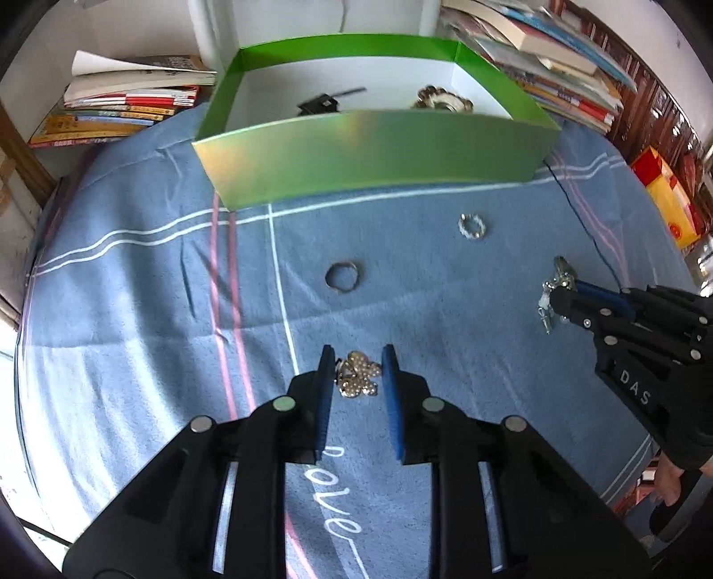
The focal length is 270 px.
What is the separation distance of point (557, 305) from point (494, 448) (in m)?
0.12

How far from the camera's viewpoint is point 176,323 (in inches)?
6.12

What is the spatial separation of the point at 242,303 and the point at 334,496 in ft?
0.42

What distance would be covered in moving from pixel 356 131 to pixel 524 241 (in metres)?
0.15

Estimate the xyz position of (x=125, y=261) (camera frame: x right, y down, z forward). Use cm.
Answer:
(-19.3, -1.8, 16.8)

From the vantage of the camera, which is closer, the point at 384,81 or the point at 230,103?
the point at 230,103

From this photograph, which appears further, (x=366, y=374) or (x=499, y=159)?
(x=499, y=159)

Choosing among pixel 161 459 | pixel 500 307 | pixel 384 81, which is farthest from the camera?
pixel 384 81

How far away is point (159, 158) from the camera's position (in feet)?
0.73

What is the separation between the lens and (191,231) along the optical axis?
183 mm

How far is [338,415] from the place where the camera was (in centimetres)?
13.9

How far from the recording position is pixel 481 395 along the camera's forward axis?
143 mm

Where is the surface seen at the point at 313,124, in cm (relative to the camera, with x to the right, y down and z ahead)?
(-2.5, -9.1, 13.7)

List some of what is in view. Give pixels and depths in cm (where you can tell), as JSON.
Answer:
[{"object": "green box", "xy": [378, 152], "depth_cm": 16.7}, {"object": "black hair clip", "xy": [325, 102], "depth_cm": 13.6}, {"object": "plain ring", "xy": [342, 275]}, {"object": "yellow-red carton", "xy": [668, 196]}, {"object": "gold rhinestone flower brooch", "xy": [358, 378], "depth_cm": 11.9}, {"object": "beaded ring", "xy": [473, 226]}]

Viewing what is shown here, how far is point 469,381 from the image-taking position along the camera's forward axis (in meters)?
0.15

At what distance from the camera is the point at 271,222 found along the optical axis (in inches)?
7.46

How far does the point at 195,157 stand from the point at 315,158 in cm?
15.3

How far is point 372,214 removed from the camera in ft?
0.63
